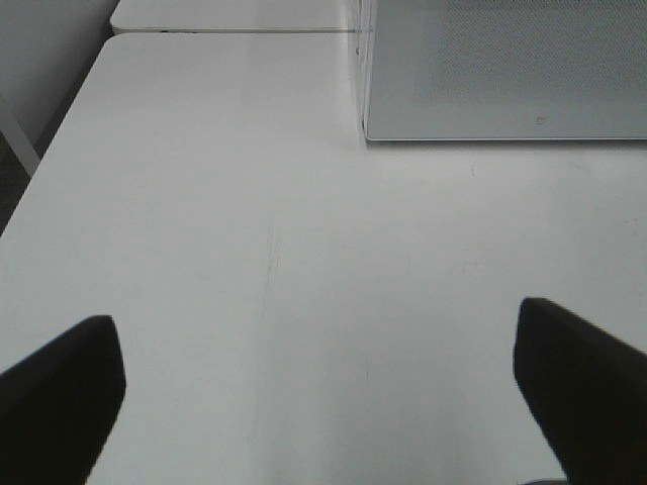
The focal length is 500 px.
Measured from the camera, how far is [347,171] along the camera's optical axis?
1.700ft

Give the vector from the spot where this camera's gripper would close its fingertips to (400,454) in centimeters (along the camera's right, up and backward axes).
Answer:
(5.4, -12.6, -21.9)

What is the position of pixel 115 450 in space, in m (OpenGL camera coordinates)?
(-0.142, -0.158, -0.346)

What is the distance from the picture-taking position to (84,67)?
708 mm

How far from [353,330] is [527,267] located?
164 millimetres

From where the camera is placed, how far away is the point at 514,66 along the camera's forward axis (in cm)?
46.2

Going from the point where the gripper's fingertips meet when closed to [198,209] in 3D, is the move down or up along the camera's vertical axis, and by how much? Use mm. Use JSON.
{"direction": "up", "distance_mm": 42}

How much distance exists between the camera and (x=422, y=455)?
34.0cm

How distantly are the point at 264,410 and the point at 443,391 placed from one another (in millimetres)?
131

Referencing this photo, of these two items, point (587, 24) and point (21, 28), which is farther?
point (21, 28)

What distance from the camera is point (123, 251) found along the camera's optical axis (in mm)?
458

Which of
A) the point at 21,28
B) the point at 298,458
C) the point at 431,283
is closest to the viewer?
the point at 298,458

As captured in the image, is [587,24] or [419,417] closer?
[419,417]

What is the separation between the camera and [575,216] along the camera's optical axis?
1.542 feet

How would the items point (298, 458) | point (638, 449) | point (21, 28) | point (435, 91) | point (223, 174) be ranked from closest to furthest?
point (638, 449) < point (298, 458) < point (435, 91) < point (223, 174) < point (21, 28)

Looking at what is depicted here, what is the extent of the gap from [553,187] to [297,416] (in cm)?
32.9

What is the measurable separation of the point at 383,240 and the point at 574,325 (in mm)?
356

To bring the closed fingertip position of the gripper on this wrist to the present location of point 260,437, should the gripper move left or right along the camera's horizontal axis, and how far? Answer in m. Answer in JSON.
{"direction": "left", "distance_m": 0.043}

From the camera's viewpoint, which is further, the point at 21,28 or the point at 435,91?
the point at 21,28

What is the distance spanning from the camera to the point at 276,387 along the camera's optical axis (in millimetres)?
372

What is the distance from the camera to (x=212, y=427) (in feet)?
1.163

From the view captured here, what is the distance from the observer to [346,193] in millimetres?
498

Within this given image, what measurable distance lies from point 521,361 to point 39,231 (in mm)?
475

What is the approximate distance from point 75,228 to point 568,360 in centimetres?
47.2

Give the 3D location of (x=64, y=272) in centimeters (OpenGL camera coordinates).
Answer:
(-22.7, -4.6, -44.5)

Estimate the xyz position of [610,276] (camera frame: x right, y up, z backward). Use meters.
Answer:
(0.244, -0.047, -0.427)

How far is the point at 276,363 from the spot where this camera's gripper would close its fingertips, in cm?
27.7
